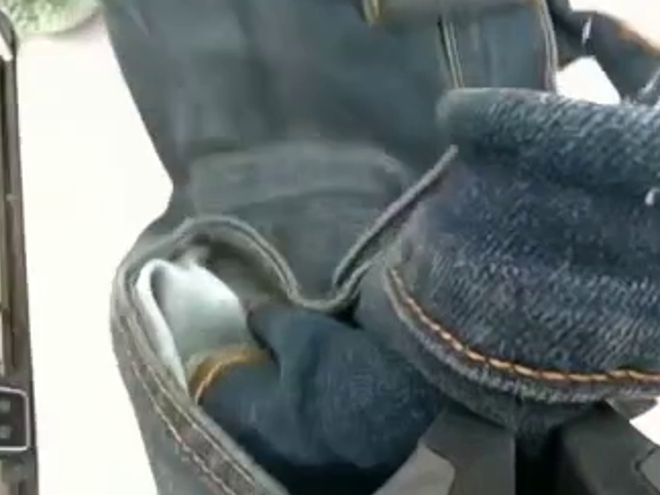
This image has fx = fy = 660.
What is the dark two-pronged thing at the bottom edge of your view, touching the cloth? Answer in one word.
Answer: Gripper
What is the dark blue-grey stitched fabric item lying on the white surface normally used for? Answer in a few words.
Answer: Wearing as clothing
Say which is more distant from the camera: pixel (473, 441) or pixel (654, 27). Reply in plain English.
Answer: I'd go with pixel (654, 27).
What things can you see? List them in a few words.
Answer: Dark denim clothing, gripper fingers, white surface, dark-framed object at left
